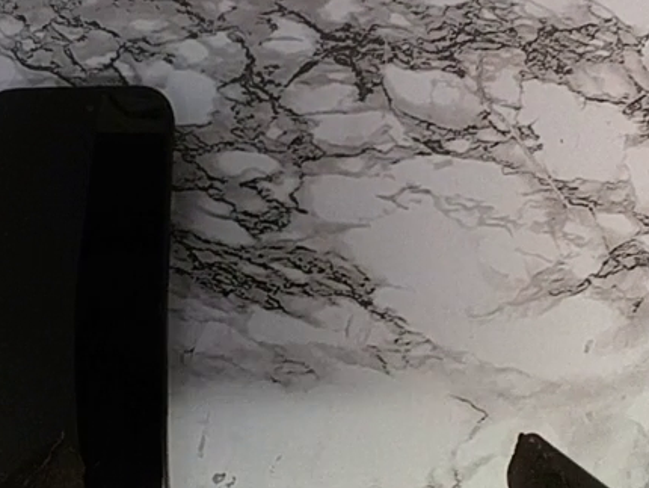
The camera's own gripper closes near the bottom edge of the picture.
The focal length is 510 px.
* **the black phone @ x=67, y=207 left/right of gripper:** Left
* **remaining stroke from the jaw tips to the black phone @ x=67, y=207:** 3 inches
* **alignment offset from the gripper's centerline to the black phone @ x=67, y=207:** Left 3 inches and up 1 inch
